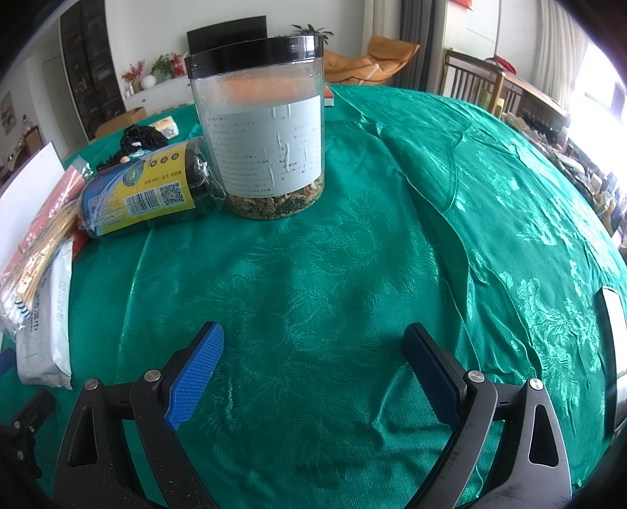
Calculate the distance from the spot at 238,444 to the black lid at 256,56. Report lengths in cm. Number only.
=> 17.6
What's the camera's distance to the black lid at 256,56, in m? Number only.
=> 0.080
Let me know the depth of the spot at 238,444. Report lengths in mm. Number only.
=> 81
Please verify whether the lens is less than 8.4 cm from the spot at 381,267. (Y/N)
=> N
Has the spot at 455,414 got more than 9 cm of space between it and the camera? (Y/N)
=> N
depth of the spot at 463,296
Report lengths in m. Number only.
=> 0.118
